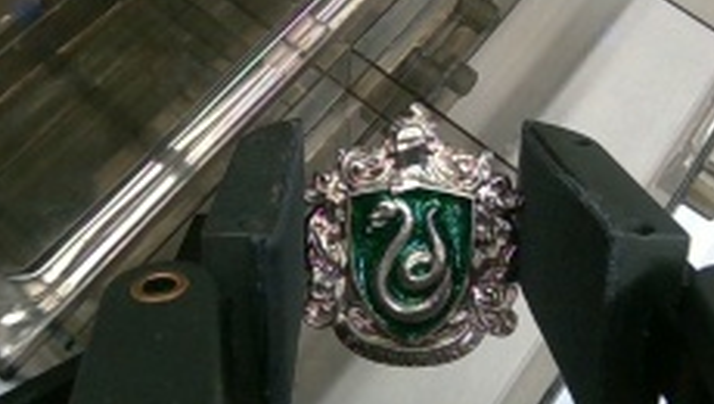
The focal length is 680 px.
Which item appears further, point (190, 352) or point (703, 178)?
point (703, 178)

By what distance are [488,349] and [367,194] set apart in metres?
0.13

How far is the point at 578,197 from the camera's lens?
7.9 centimetres

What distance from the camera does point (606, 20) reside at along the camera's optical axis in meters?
0.25

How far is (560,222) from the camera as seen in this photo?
0.272 feet

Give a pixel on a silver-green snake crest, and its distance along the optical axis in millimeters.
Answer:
(411, 259), 89 millimeters

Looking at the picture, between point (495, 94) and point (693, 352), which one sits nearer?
point (693, 352)

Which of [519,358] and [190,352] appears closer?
[190,352]

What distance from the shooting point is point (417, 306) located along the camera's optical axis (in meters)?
0.09

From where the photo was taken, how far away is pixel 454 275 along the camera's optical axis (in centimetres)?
9.1

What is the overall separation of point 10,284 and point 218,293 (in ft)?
0.18

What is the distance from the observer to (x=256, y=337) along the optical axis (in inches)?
2.97

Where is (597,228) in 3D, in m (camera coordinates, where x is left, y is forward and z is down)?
(-0.026, 0.073, 0.003)

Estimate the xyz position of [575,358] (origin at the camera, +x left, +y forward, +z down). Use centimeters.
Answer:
(-2.5, 8.1, 1.8)

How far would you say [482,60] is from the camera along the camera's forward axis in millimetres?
240

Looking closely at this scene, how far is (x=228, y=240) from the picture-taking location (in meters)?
0.07

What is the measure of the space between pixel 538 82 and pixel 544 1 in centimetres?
3.5

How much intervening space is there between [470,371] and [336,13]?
0.402 ft
